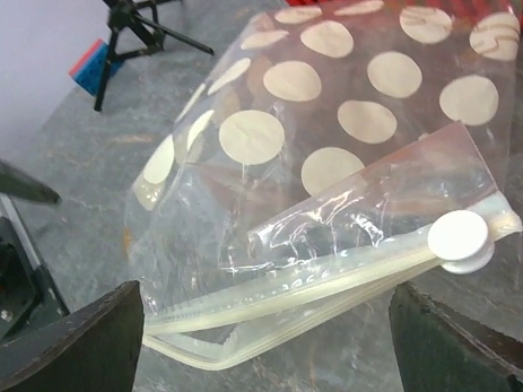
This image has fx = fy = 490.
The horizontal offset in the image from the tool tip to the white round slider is 0.050 m right.
